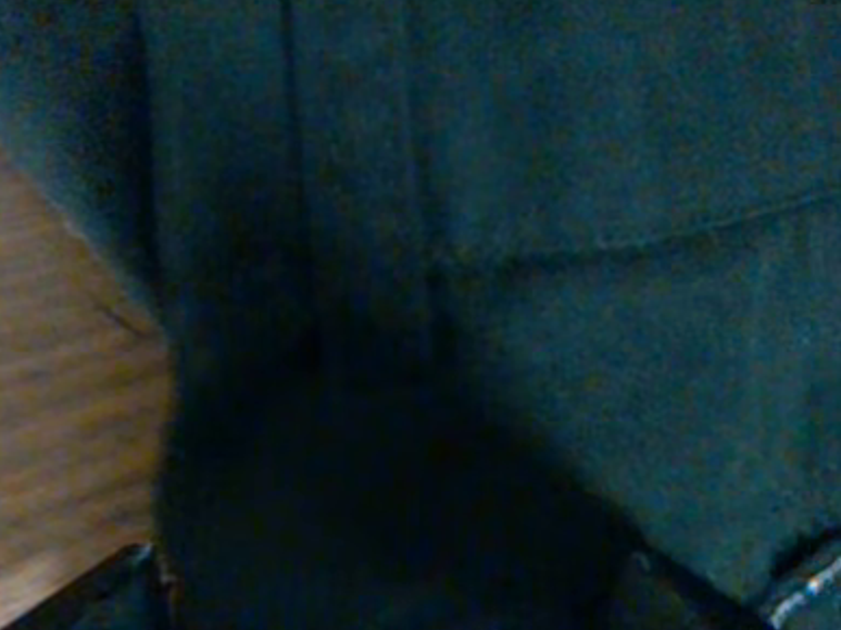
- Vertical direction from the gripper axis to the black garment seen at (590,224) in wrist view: Up
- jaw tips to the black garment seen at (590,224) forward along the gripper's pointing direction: 5.6 centimeters
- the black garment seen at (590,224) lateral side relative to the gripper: Right
